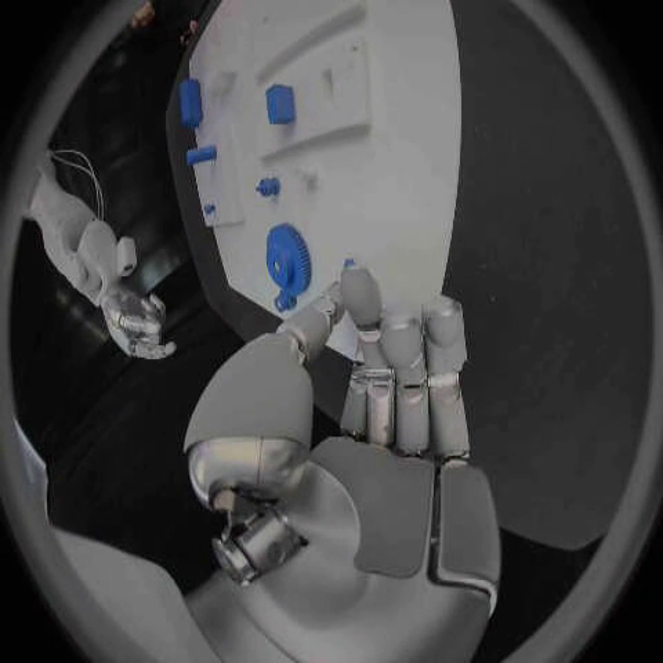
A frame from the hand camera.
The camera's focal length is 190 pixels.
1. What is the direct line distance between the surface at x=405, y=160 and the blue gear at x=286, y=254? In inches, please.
4.5
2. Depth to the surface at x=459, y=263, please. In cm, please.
9.9
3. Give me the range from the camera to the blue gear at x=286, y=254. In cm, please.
16.2
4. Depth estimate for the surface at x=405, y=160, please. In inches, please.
3.5
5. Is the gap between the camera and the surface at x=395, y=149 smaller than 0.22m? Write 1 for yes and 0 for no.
1
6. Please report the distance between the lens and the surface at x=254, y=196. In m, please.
0.178
